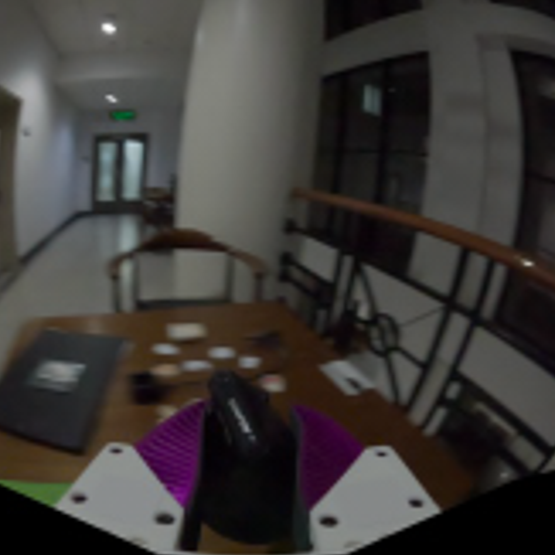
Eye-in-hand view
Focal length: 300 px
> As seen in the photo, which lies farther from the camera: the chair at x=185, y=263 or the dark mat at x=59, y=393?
the chair
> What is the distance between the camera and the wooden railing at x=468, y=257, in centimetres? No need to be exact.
about 74 cm
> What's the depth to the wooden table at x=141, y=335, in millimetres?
about 580 mm
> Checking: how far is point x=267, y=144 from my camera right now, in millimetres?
about 1450 mm
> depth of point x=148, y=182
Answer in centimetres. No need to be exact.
about 622 cm
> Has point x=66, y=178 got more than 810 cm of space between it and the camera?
no
